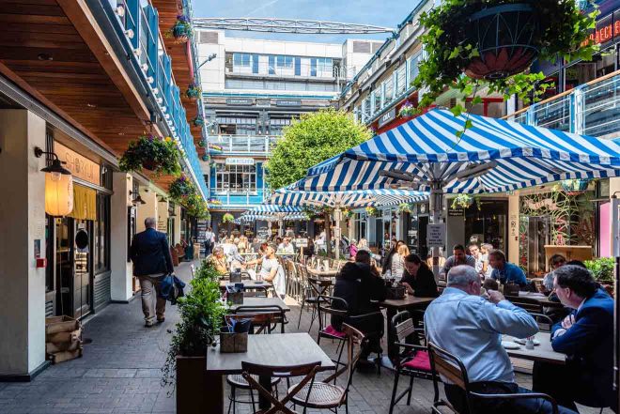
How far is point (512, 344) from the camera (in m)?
4.449
